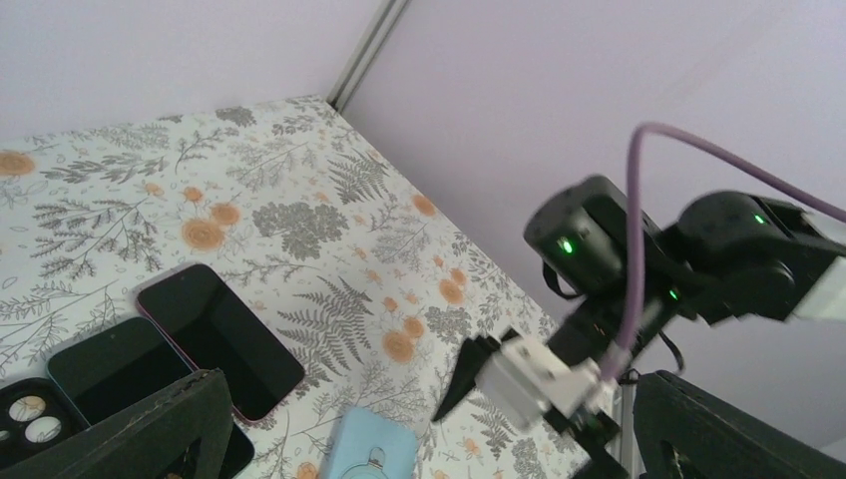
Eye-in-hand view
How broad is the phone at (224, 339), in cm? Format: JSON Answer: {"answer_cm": 6.6}
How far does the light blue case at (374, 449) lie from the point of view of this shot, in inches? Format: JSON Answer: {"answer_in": 15.1}
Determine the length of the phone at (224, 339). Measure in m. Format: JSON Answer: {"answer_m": 0.147}
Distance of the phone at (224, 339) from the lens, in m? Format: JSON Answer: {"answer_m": 0.370}
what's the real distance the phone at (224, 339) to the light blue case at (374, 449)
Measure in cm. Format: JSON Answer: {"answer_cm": 16.3}
